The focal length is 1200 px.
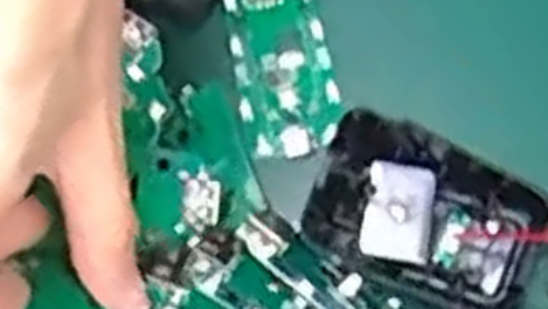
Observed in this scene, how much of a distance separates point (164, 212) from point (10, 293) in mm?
51

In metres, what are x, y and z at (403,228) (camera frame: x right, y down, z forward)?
(0.038, 0.022, 0.353)

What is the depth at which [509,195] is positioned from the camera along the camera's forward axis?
1.154 ft

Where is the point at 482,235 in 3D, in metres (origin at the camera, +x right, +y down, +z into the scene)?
(0.063, 0.024, 0.358)

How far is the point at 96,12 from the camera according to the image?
286 millimetres

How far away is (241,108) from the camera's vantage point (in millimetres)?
387

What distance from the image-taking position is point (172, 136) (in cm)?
37.5

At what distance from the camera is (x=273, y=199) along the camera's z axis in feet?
1.231

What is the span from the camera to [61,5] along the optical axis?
278 millimetres

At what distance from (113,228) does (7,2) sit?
0.068 m

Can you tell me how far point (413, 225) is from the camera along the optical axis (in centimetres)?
35.3

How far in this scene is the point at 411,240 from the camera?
35.3cm

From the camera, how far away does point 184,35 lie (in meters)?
0.395

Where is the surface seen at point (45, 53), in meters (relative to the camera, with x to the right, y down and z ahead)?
(-0.051, -0.023, 0.277)
